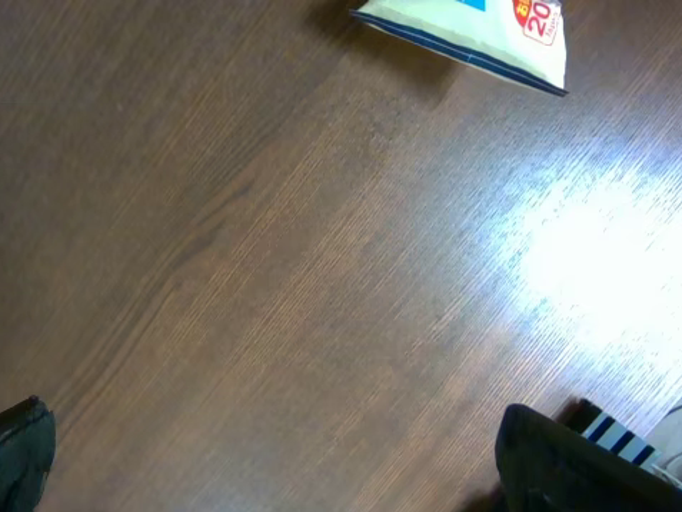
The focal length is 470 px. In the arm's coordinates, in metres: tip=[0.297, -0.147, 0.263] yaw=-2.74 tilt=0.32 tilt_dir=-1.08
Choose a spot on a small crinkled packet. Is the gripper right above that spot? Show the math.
Small crinkled packet: at (498, 35)
Spot straight below the gripper: (284, 263)
Error right in the picture ≈ 0.127 m
Error up in the picture ≈ 0.147 m
Picture right, in the arm's axes = (cos(yaw), sin(yaw)) = (cos(-2.74), sin(-2.74)) = (-0.920, -0.391)
Picture up, in the arm's axes = (-sin(yaw), cos(yaw)) = (0.391, -0.920)
Move = error right × picture right + error up × picture up = 0.127 × (-0.920, -0.391) + 0.147 × (0.391, -0.920) = (-0.059, -0.185) m
New position = tip + move = (0.297, -0.147) + (-0.059, -0.185) = (0.238, -0.332) m
Distance to move = √((-0.059)² + (-0.185)²) = 0.194 m
Lined up (within 0.02 m)? 0.194 ≥ 0.02, so no
